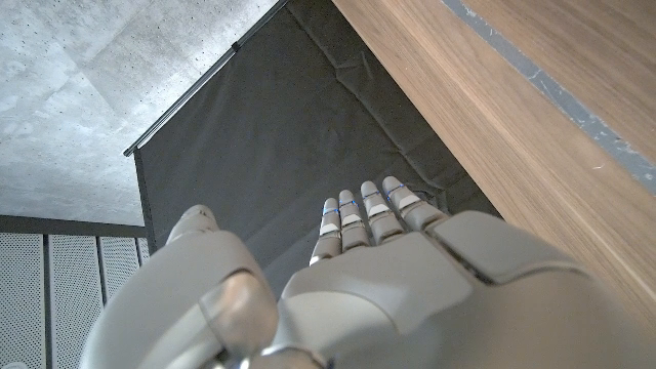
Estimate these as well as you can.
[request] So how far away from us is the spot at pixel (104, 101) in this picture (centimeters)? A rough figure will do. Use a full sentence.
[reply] The estimated depth of the spot at pixel (104, 101) from the camera is 83 cm.
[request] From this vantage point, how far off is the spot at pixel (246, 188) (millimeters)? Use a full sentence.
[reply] From where the picture was taken, the spot at pixel (246, 188) is about 652 mm away.
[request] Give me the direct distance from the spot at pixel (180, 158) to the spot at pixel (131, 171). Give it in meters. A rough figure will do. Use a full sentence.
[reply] The real-world distance between the spot at pixel (180, 158) and the spot at pixel (131, 171) is approximately 0.56 m.
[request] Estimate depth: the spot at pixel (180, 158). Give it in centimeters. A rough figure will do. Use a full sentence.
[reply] The depth of the spot at pixel (180, 158) is 79 cm.
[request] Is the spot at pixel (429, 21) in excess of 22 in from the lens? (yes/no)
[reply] No.
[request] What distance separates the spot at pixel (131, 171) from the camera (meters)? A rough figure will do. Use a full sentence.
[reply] Looking through the camera, the spot at pixel (131, 171) is about 1.12 m away.
